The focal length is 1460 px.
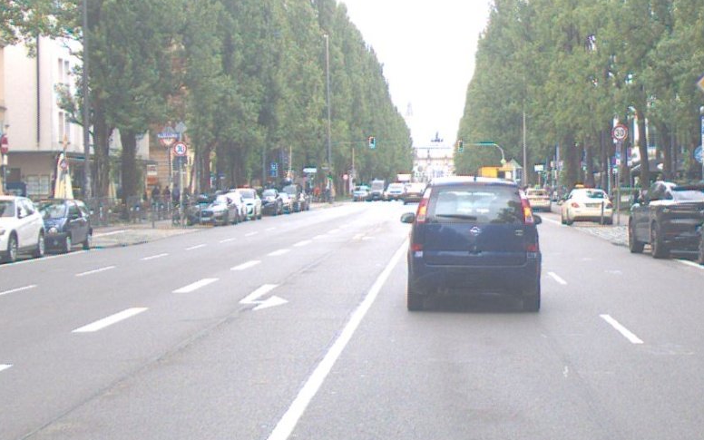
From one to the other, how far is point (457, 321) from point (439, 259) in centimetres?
91

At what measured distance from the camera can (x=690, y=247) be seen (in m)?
31.8

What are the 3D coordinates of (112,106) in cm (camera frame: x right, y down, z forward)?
(-1089, -493, 6783)

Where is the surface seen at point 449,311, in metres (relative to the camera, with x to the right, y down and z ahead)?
(1.20, 1.07, 17.87)

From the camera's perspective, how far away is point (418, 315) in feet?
57.7

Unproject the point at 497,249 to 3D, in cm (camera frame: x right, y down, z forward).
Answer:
(173, 33, 1732)

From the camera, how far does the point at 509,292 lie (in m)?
18.1

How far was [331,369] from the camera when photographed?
12.3 metres

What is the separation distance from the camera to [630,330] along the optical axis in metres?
15.7

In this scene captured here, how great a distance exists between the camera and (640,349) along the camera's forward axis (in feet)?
45.3

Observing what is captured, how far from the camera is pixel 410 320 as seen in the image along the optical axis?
1692 centimetres

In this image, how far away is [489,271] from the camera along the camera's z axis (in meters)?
17.3

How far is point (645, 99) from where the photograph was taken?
204 ft
